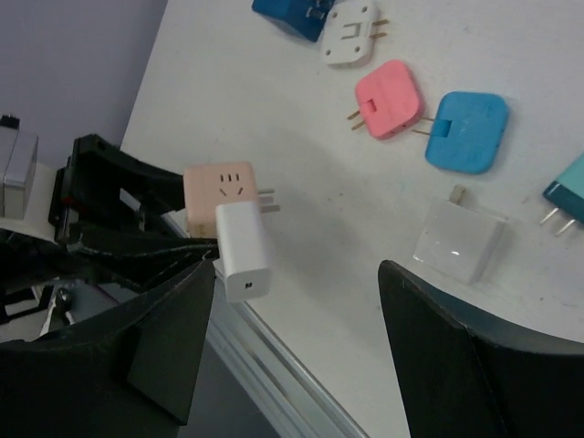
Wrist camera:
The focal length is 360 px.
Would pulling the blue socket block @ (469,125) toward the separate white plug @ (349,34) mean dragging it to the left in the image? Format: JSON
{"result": "yes"}
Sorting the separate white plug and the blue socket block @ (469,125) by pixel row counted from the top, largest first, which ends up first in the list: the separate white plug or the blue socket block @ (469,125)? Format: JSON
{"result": "the blue socket block"}
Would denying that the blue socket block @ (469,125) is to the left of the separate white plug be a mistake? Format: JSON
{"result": "no"}
